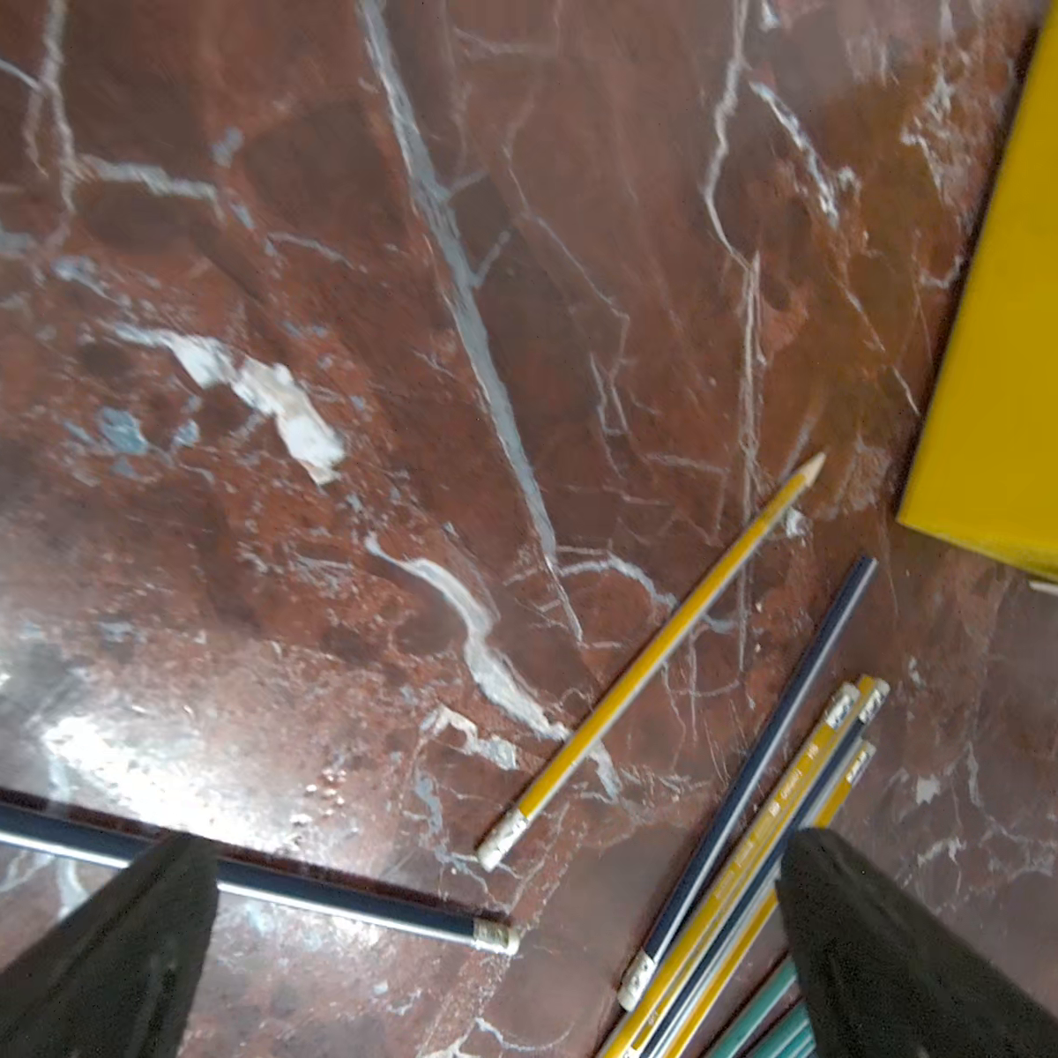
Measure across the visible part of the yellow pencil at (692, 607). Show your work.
Physical size ≈ 18.0 cm
Endpoints: (481, 863), (821, 453)
Size in pixels = √((821 − 481)² + (863 − 453)²) = 533 px
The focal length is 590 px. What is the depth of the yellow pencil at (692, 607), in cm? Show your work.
Depth = focal length × physical size / size in pixels = 590 × 18.0 / 533 = 19.9 cm
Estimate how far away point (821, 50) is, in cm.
19.6
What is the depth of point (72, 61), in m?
0.120
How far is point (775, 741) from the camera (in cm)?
23.1
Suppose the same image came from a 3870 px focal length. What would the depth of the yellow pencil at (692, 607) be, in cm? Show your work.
Depth = focal length × physical size / size in pixels = 3870 × 18.0 / 533 = 130.7 cm
